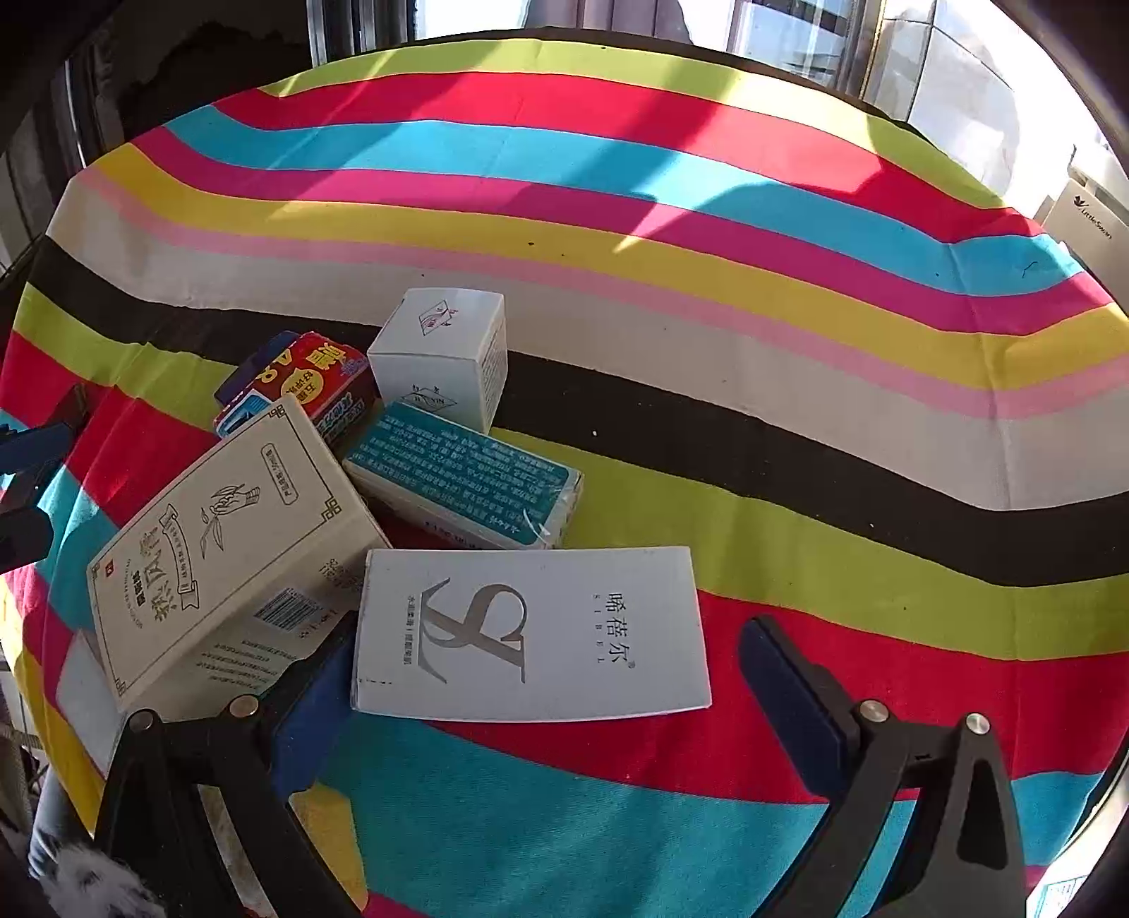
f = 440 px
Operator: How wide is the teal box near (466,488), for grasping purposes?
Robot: Looks like 3.3 cm.
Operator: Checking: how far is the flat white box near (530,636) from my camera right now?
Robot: I'd say 9.4 cm.
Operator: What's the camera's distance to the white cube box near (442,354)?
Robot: That's 13.2 cm.
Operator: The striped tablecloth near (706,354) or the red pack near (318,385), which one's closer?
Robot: It looks like the red pack is nearer.
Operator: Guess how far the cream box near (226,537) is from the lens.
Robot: 8.4 cm or so.
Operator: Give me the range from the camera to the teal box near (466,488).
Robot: Its depth is about 12.3 cm.
